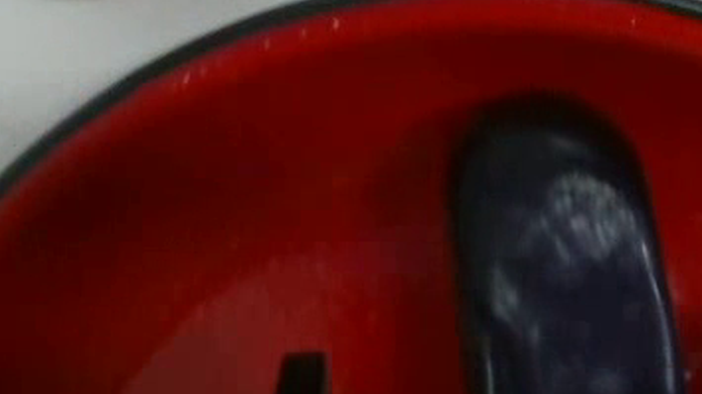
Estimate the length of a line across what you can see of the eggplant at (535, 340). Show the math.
True size ≈ 3.4 cm
Edges: (461, 350), (673, 322)
Size in the image = √((673 - 461)² + (350 - 322)²) = 214 px
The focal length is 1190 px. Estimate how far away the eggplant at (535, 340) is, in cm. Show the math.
Depth = focal length · true size / size in the image = 1190 · 3.4 / 214 = 18.9 cm
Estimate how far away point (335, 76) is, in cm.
20.0
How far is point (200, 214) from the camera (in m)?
0.221
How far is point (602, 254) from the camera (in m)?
0.190
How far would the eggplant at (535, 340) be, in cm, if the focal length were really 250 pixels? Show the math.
Depth = focal length · true size / size in the image = 250 · 3.4 / 214 = 4.0 cm
